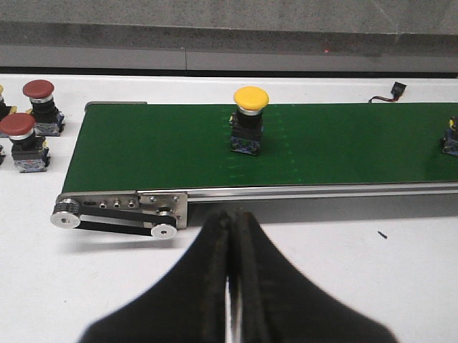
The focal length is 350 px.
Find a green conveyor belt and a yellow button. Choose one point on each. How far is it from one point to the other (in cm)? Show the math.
Green conveyor belt: at (134, 146), depth ≈ 41.7 cm
Yellow button: at (250, 98), depth ≈ 38.7 cm
Gap across the image ≈ 14.6 cm
Depth gap = 41.7 - 38.7 = 3.0 cm
Distance = sqrt(gap across the image^2 + depth gap^2) = sqrt(14.6^2 + 3.0^2) = 14.9 cm
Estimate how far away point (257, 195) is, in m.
0.394
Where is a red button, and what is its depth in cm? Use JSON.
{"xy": [37, 88], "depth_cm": 46.9}
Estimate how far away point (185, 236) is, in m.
0.418
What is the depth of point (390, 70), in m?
0.693
